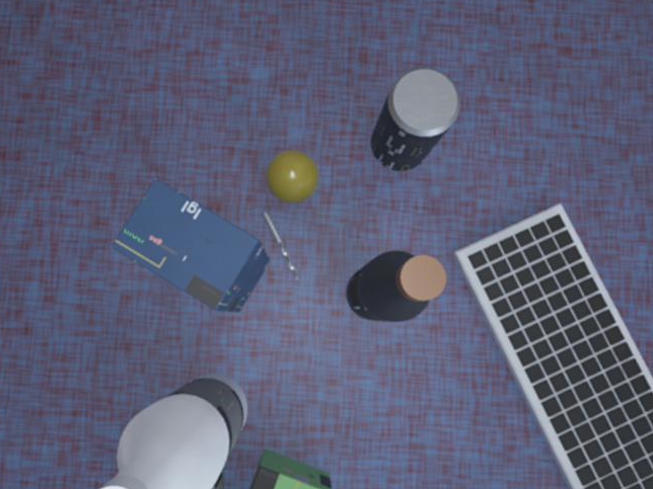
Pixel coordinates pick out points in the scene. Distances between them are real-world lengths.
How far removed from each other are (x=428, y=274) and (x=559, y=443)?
327mm

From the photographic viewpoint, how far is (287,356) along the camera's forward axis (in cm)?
55.8

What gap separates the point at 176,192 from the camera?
41.1 centimetres

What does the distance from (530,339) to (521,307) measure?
35 mm

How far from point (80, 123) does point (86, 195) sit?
0.086 m

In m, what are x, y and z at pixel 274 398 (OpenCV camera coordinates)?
(-0.057, 0.167, 0.551)

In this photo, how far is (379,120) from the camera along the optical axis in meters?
0.528

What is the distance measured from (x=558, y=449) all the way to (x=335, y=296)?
280 mm

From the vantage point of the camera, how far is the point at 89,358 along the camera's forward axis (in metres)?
0.546

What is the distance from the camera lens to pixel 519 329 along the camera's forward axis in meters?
0.562

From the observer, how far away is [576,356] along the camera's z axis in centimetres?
56.1

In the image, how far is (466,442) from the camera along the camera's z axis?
556mm

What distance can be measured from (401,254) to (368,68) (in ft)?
0.922

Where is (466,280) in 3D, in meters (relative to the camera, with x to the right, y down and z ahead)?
(0.153, 0.041, 0.576)

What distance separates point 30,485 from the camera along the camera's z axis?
1.721 ft

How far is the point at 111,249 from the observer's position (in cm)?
56.4

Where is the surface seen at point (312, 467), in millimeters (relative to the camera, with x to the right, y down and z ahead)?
(-15, 237, 542)
